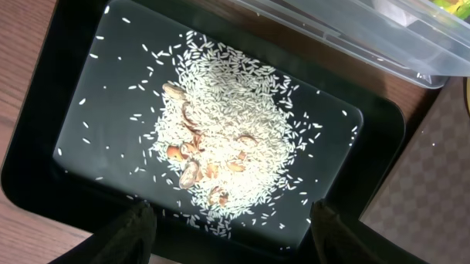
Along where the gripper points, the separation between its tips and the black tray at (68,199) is 8.9 cm.
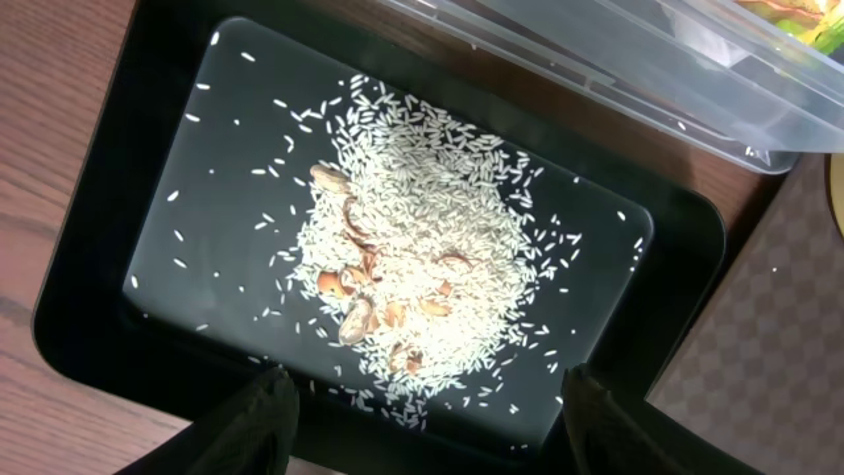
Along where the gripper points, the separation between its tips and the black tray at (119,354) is 8.9 cm.
